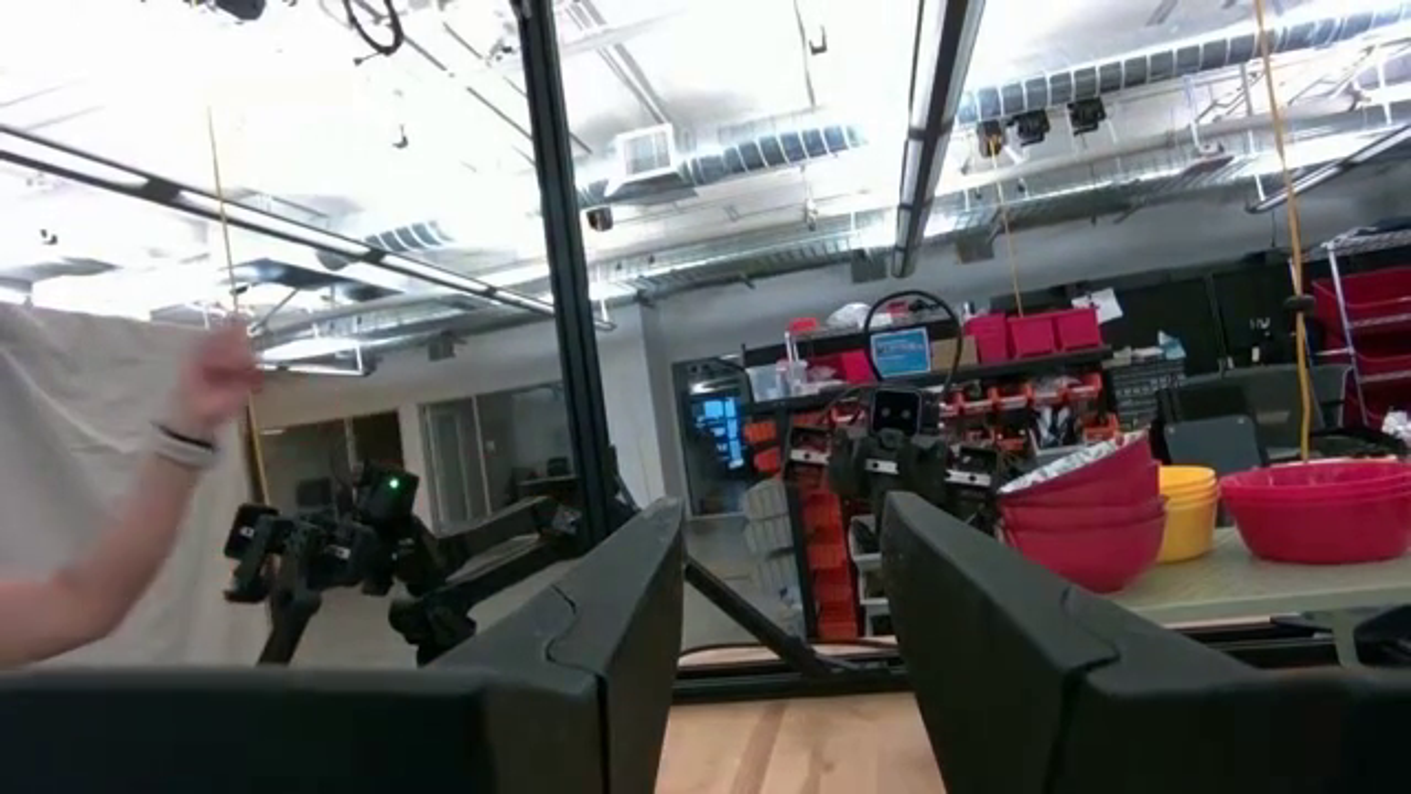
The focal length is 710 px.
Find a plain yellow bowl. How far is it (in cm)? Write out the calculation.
Position in the image: (1187, 539)
Edges: (1184, 558), (1192, 504)
Apparent size = sqrt((1192 - 1184)^2 + (558 - 504)^2) = 55 px
Actual size ≈ 4.5 cm
Distance = focal length * actual size / apparent size = 710 * 4.5 / 55 = 58.1 cm
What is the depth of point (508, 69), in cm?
317.8
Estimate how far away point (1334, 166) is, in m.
3.86
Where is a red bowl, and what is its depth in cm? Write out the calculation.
Position in the image: (1315, 532)
Edges: (1318, 502), (1319, 564)
Apparent size = sqrt((1319 - 1318)^2 + (564 - 502)^2) = 62 px
Actual size ≈ 4.5 cm
Distance = focal length * actual size / apparent size = 710 * 4.5 / 62 = 51.5 cm
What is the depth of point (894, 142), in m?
3.81
